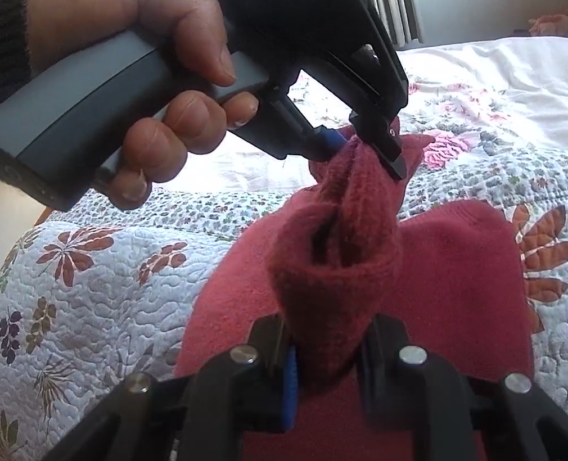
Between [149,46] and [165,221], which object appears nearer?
[149,46]

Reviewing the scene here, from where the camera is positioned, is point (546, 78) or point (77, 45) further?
point (546, 78)

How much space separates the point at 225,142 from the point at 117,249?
63.3cm

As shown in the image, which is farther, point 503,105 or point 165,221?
point 503,105

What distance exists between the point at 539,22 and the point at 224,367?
1759 millimetres

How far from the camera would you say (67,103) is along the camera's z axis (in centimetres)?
8.1

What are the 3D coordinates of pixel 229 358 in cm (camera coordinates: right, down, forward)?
(-1.4, 3.2, 8.2)

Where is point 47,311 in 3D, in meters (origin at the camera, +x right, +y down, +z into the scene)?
(-0.374, 0.132, 0.436)

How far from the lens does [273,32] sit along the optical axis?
0.13 metres

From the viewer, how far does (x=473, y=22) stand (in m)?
1.27

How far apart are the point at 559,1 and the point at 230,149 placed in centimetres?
171.4

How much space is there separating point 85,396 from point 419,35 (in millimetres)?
1807

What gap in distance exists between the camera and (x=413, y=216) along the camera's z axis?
39.0 centimetres

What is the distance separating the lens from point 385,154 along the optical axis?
19.9 centimetres

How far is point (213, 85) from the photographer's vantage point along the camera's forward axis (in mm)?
120

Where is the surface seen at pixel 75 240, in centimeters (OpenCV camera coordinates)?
(-35.7, 2.4, 50.9)

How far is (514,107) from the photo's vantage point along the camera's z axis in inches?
25.77

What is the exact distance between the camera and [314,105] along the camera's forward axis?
980 mm

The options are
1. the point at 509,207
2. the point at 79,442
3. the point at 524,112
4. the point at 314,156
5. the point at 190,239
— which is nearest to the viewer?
the point at 79,442

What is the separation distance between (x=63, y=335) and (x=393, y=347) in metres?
0.49

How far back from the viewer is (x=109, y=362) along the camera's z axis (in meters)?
0.35

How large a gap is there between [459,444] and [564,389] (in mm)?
306

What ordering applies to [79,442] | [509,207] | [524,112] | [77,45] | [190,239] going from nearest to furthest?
[79,442]
[77,45]
[509,207]
[190,239]
[524,112]
